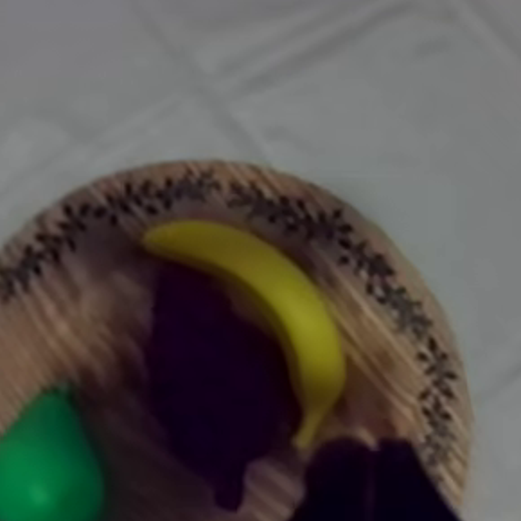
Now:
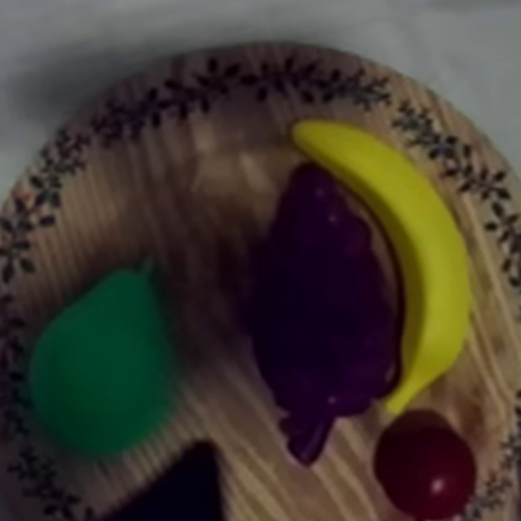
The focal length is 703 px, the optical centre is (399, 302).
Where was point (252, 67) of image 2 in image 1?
[99, 201]
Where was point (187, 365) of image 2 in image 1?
[121, 458]
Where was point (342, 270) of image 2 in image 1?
[204, 339]
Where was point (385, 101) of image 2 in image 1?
[216, 188]
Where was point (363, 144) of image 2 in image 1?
[206, 230]
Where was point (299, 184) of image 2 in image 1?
[163, 282]
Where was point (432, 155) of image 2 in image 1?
[271, 219]
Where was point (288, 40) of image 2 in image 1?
[122, 168]
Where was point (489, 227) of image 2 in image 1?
[342, 261]
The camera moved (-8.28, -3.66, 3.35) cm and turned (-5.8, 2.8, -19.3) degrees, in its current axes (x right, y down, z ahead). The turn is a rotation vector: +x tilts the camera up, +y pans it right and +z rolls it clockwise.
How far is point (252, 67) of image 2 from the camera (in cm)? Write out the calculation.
Match in image 1: (99, 201)
Lens distortion: too large to triangulate
Depth ≈ 31.9 cm
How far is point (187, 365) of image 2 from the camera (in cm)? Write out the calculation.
Match in image 1: (121, 458)
Lens distortion: too large to triangulate
Depth ≈ 31.5 cm
